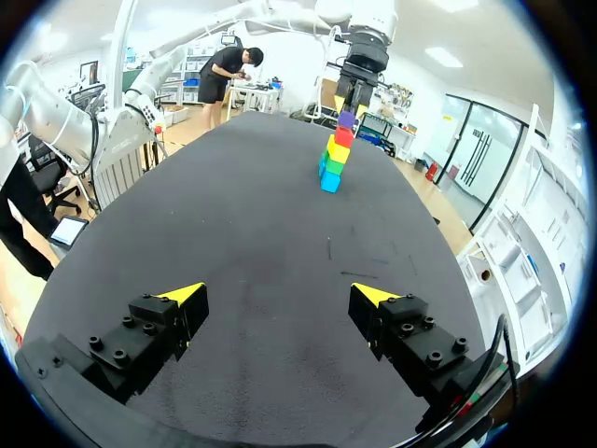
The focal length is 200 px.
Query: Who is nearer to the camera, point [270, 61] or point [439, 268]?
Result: point [439, 268]
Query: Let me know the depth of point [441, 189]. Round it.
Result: 334 centimeters
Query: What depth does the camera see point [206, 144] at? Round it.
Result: 44 centimeters
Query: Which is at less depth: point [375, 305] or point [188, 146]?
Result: point [375, 305]
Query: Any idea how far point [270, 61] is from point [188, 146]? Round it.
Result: 440 centimeters
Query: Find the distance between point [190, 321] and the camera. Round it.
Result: 8 centimeters
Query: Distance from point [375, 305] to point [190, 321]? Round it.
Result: 9 centimeters
